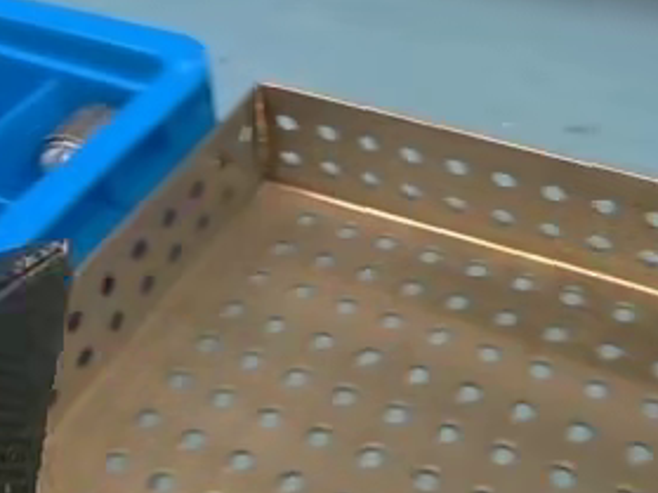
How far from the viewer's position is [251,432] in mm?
267

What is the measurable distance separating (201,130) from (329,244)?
0.058 m

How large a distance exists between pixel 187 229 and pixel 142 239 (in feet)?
0.082

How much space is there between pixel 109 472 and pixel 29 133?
0.125 meters

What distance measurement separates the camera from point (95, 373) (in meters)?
0.280

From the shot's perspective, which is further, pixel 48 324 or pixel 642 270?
pixel 642 270

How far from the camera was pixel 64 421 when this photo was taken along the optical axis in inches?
10.70

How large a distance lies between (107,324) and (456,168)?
12.0cm

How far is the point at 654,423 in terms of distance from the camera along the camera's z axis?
0.266 metres

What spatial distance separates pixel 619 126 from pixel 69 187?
0.707ft

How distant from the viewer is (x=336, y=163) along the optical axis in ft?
1.064

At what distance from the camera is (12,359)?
0.082m

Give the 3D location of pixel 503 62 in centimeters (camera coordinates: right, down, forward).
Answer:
(7.4, -7.9, 39.6)

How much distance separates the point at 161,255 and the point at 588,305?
5.28 inches

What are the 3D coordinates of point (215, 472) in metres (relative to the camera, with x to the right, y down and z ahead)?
(-0.031, 0.061, 0.258)

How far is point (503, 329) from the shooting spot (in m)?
0.291

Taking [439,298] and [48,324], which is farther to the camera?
[439,298]

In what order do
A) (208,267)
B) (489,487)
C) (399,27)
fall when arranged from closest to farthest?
(489,487) → (208,267) → (399,27)

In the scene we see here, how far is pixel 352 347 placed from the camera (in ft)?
0.946

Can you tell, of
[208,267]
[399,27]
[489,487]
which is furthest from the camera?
[399,27]

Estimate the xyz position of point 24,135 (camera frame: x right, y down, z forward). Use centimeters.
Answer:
(-10.6, -3.9, 31.6)

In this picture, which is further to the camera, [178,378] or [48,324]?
[178,378]

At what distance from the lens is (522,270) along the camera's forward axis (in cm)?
30.8
